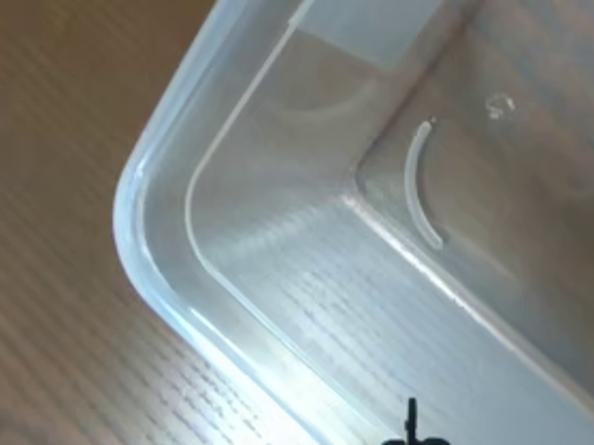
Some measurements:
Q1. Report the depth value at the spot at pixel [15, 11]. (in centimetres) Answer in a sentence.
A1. In this image, the depth of the spot at pixel [15, 11] is roughly 25.8 centimeters.

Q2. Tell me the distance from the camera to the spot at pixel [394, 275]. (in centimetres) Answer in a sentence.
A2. The spot at pixel [394, 275] sits 21.7 centimeters from the camera.

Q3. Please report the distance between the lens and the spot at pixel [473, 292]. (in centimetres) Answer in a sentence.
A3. Looking through the camera, the spot at pixel [473, 292] is about 20.8 centimeters away.

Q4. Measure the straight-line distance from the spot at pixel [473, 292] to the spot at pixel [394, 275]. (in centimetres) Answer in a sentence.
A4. distance from the spot at pixel [473, 292] to the spot at pixel [394, 275] is roughly 2.5 centimeters

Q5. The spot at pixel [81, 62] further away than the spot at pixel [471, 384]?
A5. Yes.

